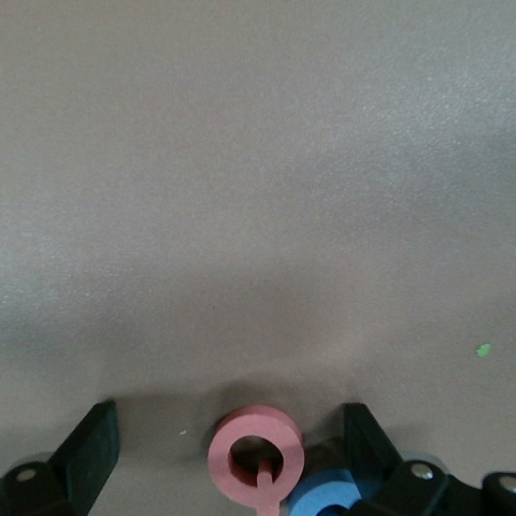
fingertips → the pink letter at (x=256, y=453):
2.1 centimeters
